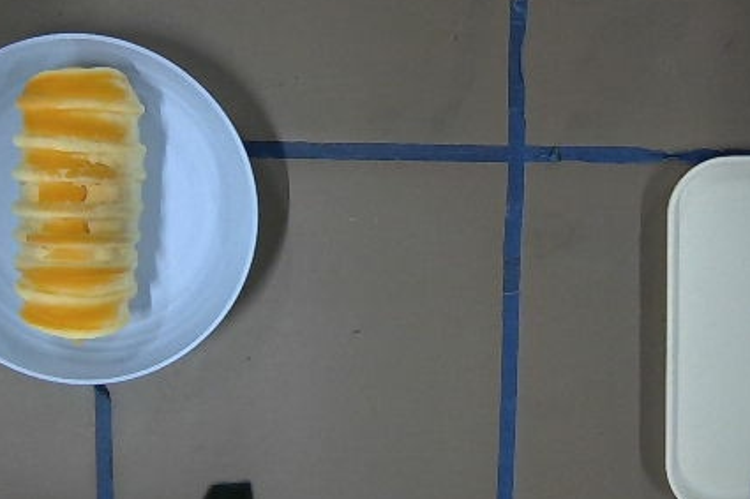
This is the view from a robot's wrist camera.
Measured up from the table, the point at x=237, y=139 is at 0.9in.
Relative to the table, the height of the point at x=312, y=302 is 0.0in.
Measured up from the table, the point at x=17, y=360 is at 0.8in.
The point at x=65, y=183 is 1.8in above the table.
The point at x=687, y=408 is 0.0in above the table.
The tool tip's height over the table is 13.2in.
